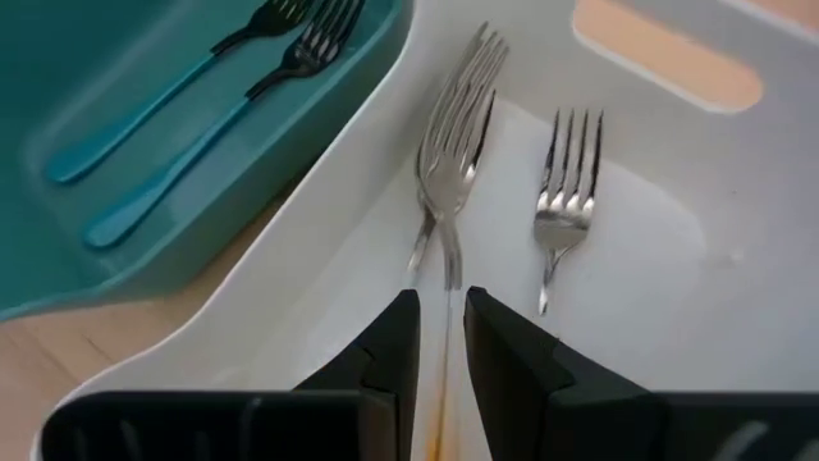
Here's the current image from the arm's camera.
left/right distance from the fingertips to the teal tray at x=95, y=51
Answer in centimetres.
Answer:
16.5 centimetres to the left
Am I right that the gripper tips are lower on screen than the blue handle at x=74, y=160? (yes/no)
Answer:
Yes
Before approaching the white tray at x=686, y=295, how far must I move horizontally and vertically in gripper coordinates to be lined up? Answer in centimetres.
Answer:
9.6 centimetres to the right, then 2.2 centimetres down
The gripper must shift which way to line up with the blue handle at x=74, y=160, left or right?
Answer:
Left
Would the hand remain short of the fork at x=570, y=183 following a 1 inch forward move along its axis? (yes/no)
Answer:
Yes
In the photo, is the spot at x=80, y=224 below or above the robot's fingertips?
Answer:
Above
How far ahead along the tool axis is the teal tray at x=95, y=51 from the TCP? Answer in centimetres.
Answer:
About 12.6 centimetres
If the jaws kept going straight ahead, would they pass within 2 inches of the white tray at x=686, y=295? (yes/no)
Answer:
No
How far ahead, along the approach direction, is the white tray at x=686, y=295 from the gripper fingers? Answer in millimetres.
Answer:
About 43 millimetres
